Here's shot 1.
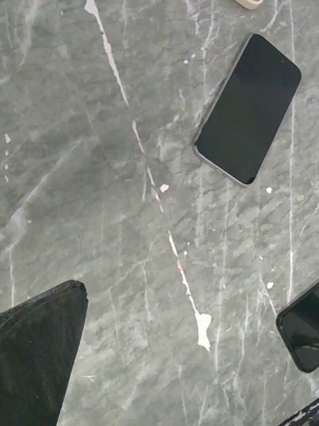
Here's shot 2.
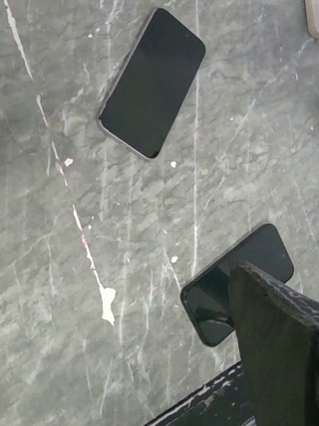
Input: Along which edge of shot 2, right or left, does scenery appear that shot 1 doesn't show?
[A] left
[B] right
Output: [B] right
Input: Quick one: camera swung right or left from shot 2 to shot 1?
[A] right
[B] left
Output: [B] left
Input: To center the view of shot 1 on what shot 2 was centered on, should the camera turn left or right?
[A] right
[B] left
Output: [A] right
